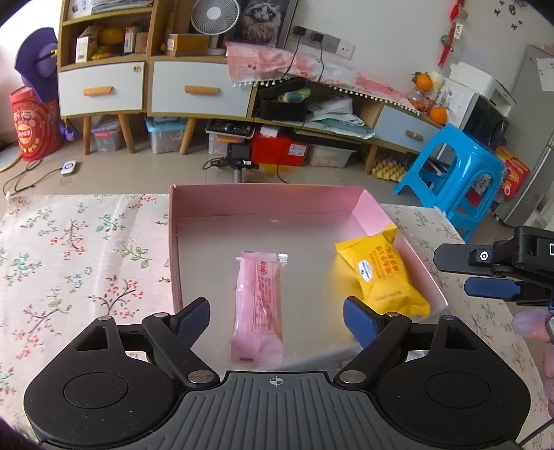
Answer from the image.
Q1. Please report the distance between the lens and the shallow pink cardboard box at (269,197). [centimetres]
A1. 29.7 cm

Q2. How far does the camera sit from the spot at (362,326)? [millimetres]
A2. 113 mm

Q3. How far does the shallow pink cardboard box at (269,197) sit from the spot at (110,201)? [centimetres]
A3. 20.1 cm

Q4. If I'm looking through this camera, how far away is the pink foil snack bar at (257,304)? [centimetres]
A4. 19.5 cm

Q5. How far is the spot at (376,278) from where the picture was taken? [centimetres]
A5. 22.7 cm

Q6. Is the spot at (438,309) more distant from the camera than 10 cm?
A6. yes

